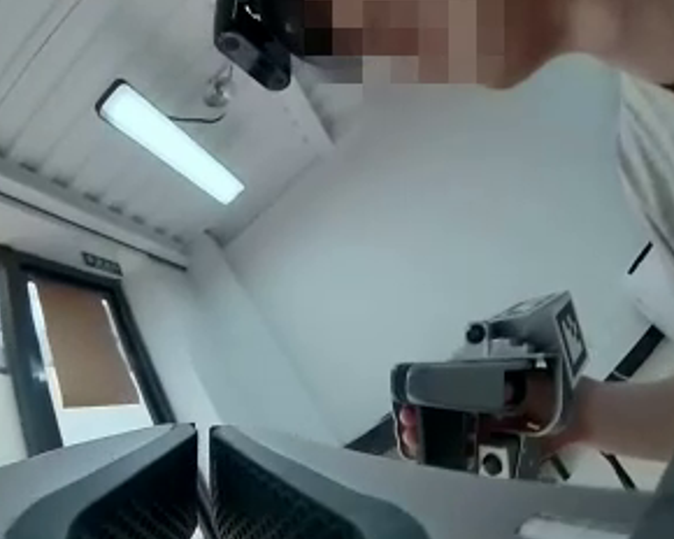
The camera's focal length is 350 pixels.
[request] How far back from the lens is the point at (17, 200) in m? A rough figure will do.
[reply] 1.3m
[request] Need to know if the point at (396, 298) is further from the camera than the point at (24, 447). Return a boolean.
[reply] True
[request] I want to know how far the point at (284, 256) is from the camera. Measure in m. A rough figure will do.
[reply] 2.7m
[request] For my depth test, please say which of the point at (442, 131) and the point at (19, 119) is the farther object.
[reply] The point at (442, 131)
[request] Are the camera and the point at (47, 77) separated by more than 0.51m? Return a boolean.
[reply] True
